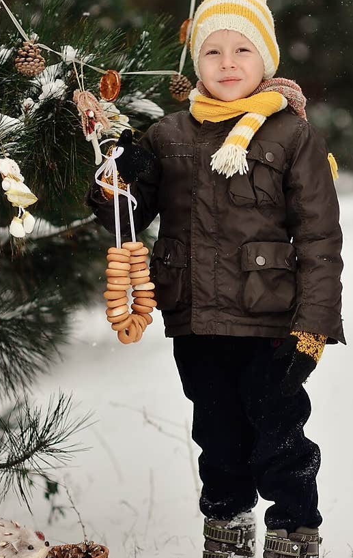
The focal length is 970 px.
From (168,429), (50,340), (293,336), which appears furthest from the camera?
(168,429)

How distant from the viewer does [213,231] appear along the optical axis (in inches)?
116

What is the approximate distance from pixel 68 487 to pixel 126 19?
2.31 m

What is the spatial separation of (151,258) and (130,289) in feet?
0.71

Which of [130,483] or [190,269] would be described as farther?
[130,483]

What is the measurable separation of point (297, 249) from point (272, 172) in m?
0.24

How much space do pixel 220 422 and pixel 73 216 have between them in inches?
37.5

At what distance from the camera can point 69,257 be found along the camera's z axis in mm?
3712

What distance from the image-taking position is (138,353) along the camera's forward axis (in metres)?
7.76

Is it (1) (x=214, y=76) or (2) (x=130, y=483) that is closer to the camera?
(1) (x=214, y=76)

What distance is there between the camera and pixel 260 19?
9.89ft

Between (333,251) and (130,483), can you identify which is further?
(130,483)

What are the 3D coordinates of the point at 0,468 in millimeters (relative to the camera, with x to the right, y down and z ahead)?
(-542, 586, 2992)

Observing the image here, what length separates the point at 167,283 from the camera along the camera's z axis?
9.85 feet

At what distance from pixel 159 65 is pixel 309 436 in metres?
2.73

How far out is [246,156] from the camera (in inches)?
115

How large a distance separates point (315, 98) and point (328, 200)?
4.72m

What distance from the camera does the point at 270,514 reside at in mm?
3055

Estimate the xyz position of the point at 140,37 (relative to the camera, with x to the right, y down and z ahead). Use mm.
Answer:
(-118, -791, 3223)

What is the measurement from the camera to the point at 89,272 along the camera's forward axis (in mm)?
3809

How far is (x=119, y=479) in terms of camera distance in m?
4.80

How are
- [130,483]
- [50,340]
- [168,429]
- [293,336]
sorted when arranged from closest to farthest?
1. [293,336]
2. [50,340]
3. [130,483]
4. [168,429]

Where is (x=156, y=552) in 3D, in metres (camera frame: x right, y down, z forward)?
(-0.07, 1.01, 3.55)
